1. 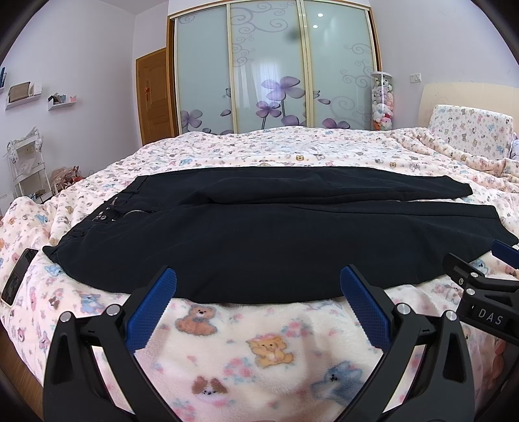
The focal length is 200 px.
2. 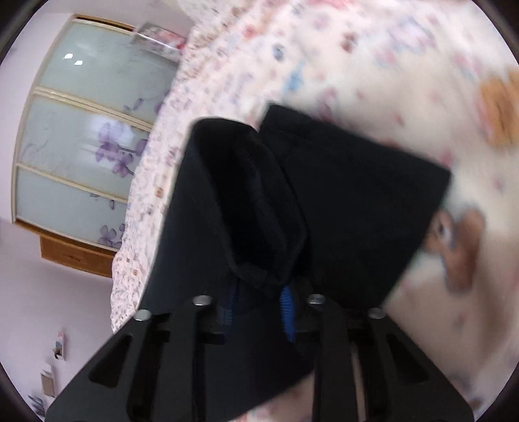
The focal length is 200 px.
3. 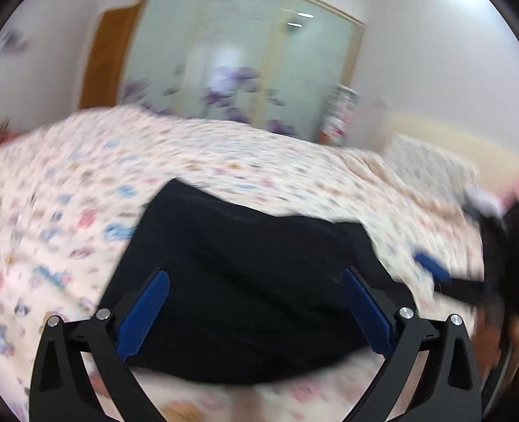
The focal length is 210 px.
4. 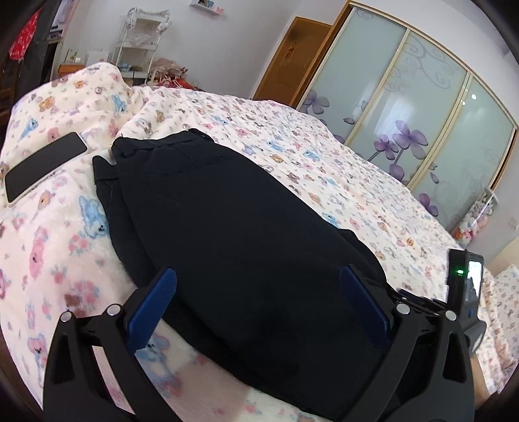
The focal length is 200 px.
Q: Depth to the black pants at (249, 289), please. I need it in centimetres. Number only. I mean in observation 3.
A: 19.1
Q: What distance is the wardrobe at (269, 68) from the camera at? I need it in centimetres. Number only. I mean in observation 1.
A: 177.6
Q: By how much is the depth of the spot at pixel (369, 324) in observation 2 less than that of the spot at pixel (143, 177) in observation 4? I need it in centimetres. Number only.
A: 11.7
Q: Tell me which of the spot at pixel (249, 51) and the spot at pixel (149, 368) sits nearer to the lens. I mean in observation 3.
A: spot at pixel (149, 368)
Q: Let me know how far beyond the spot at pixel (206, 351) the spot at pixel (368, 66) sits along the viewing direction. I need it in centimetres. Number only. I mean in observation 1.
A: 146.1
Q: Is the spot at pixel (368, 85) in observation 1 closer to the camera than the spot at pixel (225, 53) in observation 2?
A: No.
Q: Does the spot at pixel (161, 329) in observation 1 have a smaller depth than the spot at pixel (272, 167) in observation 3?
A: Yes.
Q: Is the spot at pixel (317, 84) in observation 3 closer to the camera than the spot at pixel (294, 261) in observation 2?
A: No.
